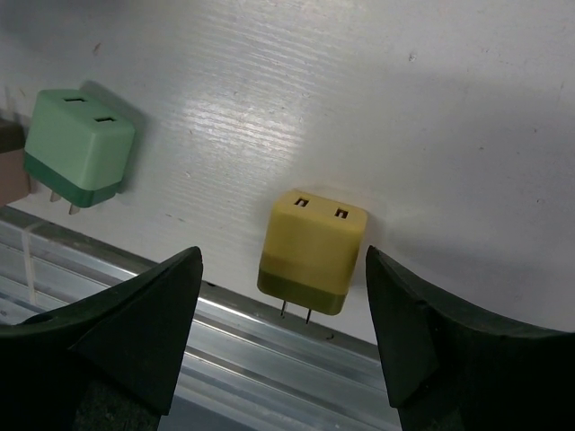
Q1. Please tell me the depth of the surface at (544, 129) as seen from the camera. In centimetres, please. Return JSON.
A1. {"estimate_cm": 13.1}

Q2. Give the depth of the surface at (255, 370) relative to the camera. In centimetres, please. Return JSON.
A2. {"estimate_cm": 21.6}

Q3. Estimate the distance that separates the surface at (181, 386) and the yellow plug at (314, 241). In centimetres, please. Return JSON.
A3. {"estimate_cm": 16.6}

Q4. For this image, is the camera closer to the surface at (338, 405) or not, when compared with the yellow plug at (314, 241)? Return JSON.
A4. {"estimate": false}

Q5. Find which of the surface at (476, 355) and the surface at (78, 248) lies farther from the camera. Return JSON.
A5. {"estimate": "surface at (78, 248)"}

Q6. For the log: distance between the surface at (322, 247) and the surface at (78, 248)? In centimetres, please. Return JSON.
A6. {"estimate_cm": 16.6}

